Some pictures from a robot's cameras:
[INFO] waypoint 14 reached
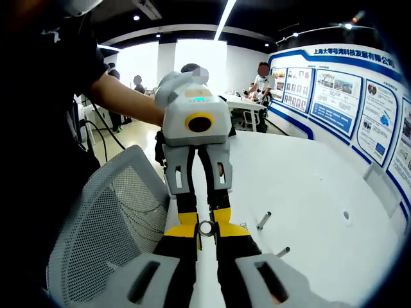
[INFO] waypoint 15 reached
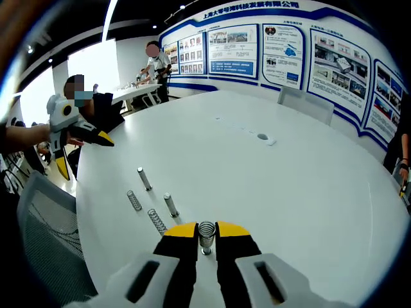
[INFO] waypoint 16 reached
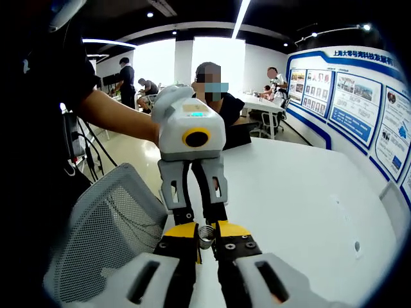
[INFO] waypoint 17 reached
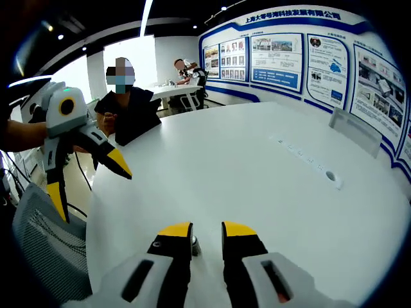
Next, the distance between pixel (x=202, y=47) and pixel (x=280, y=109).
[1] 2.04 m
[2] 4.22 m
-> 2
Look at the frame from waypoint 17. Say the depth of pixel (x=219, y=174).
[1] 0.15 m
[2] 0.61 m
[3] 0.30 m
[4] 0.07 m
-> 3
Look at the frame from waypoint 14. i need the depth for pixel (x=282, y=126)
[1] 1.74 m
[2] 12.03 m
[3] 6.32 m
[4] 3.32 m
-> 4
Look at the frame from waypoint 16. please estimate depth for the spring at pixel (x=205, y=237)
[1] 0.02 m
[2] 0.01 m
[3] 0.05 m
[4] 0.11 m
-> 4
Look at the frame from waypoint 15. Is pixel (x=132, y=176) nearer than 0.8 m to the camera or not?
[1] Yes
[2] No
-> 1
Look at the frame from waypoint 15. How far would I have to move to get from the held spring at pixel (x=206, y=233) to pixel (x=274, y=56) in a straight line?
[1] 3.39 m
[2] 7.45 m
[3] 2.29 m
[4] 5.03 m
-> 3
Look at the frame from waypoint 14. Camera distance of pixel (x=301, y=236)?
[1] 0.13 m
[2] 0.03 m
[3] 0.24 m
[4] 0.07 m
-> 3
